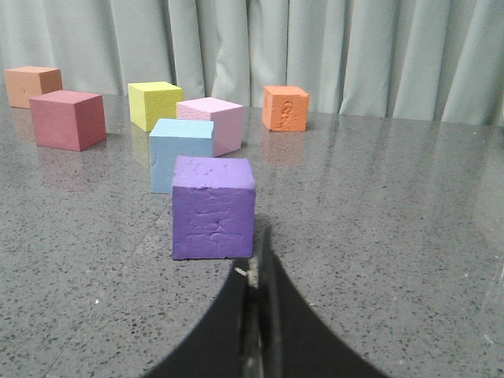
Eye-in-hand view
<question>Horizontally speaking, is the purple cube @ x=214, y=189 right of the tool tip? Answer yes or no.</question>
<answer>no</answer>
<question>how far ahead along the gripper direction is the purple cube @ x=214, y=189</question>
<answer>14.8 cm</answer>
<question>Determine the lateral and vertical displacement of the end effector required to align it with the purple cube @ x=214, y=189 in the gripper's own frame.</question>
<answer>2.8 cm left, then 2.8 cm down</answer>
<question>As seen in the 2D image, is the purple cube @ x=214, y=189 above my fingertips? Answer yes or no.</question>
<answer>yes</answer>
